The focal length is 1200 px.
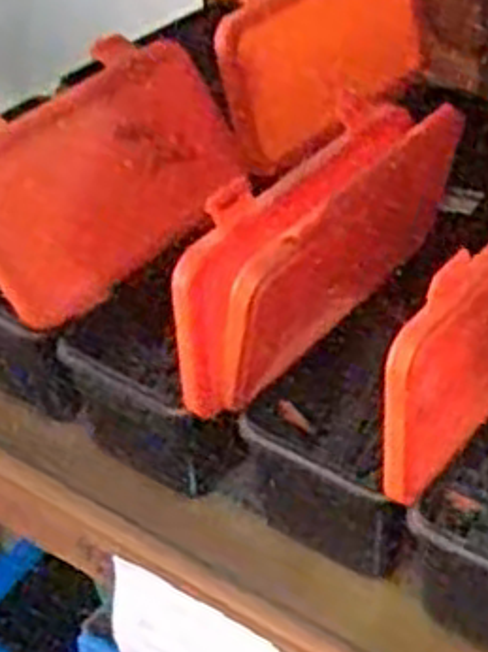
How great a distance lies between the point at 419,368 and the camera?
39.8cm

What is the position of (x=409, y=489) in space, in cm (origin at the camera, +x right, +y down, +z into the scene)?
(5.9, 5.8, 42.3)

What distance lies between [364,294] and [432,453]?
9.8 centimetres

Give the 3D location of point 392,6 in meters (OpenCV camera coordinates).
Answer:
(0.077, -0.164, 0.631)

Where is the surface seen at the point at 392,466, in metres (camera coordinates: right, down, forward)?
(0.052, 0.049, 0.414)

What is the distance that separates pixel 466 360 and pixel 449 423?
0.025 metres

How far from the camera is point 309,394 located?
502 millimetres

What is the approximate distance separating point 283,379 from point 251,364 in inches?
1.49

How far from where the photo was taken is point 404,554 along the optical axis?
1.538 feet

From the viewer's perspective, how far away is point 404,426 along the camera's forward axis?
0.405 m

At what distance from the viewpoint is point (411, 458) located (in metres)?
0.418

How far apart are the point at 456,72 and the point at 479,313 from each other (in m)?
0.274

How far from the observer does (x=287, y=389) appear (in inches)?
19.49

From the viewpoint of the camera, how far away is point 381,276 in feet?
1.675

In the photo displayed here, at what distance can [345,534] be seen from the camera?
1.588ft

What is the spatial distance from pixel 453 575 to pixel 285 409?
0.316 feet

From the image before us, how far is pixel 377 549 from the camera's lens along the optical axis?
47.7cm

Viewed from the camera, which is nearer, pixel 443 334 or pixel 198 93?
pixel 443 334

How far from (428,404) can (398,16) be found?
29.0cm
